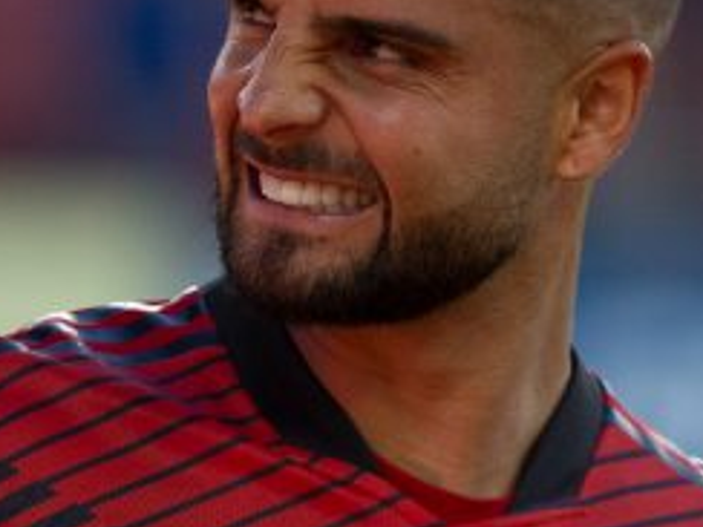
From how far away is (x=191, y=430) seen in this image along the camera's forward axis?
21.5 ft

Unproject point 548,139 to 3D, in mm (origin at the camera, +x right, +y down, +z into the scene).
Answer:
(182, -114, 6674)

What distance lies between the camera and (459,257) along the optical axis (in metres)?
6.52

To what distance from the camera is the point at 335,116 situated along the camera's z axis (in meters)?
6.29

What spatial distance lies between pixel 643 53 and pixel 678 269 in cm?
1887

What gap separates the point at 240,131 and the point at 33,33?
21.4 m

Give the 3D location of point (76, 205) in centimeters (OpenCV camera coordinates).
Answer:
(-99, -21, 2616)

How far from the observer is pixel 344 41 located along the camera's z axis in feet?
20.8

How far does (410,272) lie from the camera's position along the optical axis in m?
6.44

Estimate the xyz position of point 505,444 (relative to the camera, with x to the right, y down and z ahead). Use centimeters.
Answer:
(15, 17, 690)

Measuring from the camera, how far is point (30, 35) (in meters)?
27.7

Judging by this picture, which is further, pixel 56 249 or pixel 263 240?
pixel 56 249

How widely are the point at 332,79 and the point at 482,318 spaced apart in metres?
0.58

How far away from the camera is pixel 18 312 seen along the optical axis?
84.6ft

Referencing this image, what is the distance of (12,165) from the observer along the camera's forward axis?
26.7m

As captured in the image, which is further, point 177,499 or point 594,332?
point 594,332

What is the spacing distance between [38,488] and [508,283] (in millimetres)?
740

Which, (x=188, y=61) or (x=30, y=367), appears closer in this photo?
(x=30, y=367)

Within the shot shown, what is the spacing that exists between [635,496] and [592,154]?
1.23ft

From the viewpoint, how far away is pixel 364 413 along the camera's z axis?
679 centimetres

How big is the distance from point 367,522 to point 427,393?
27 cm
